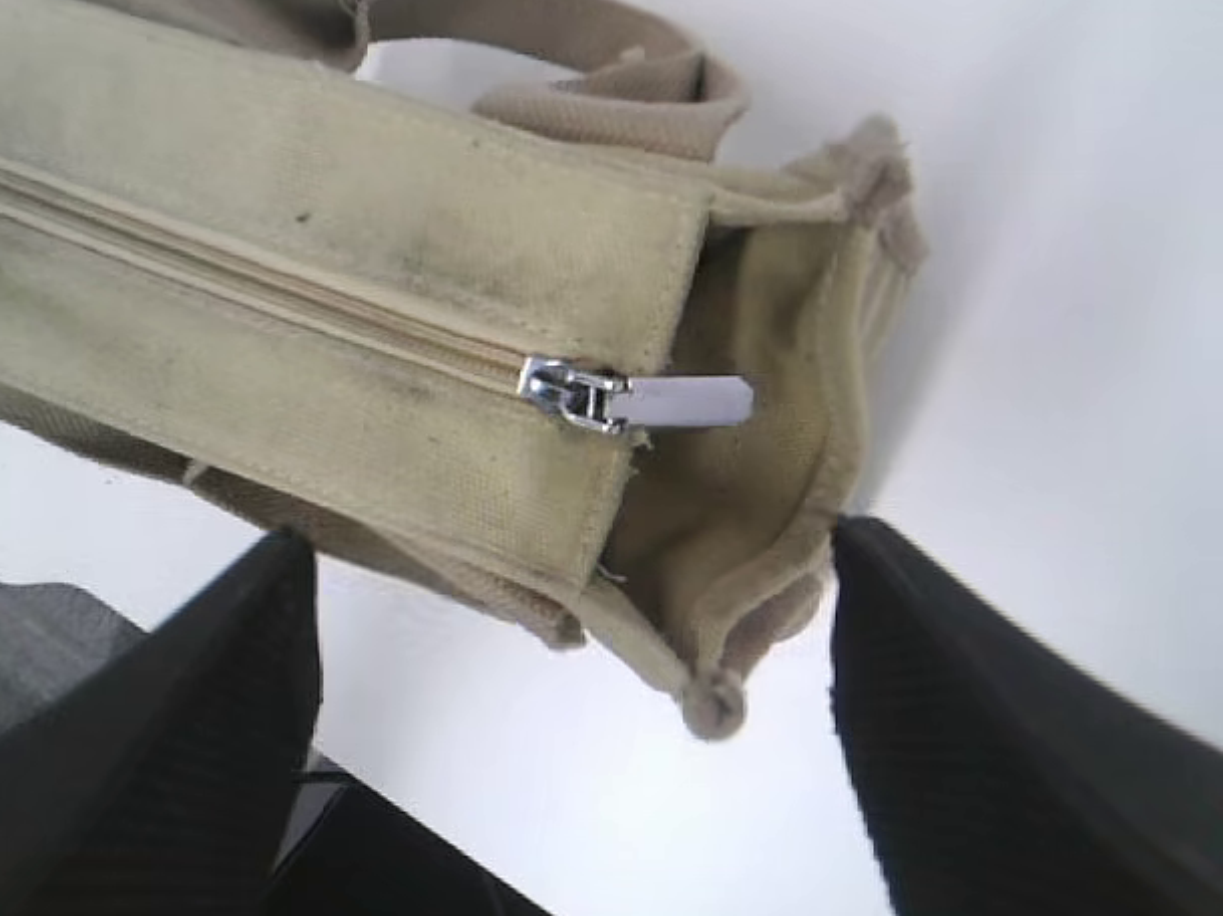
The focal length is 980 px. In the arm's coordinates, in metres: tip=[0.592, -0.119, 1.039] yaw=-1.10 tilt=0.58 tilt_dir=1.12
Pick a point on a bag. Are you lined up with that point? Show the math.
Bag: pixel (452, 344)
Going straight down, the gripper lands at: (731, 527)
Offset right in the picture ≈ -0.048 m
Offset up in the picture ≈ 0.038 m
Picture right, in the arm's axes = (cos(yaw), sin(yaw)) = (cos(-1.10), sin(-1.10)) = (0.454, -0.891)
Picture up, in the arm's axes = (-sin(yaw), cos(yaw)) = (0.891, 0.454)
Move = offset right × picture right + offset up × picture up = -0.048 × (0.454, -0.891) + 0.038 × (0.891, 0.454) = (0.012, 0.060) m
Target = tip + move = (0.592, -0.119) + (0.012, 0.060) = (0.604, -0.059) m
Distance to move = √(0.012² + 0.060²) = 0.061 m
Lined up (within 0.02 m)? 0.061 ≥ 0.02, so no
